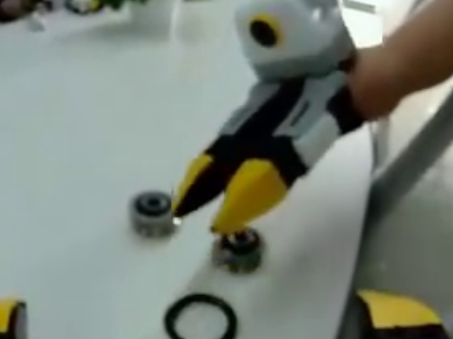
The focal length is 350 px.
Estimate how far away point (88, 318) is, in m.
0.213
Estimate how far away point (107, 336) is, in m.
0.202
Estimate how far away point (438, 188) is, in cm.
26.1
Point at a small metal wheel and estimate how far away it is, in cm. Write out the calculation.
Position in the image: (150, 214)
Opposite edges: (153, 191), (153, 236)
Size in the image = 236 − 191 = 45 px
True size ≈ 3.9 cm
Depth = focal length × true size / size in the image = 350 × 3.9 / 45 = 30.3 cm
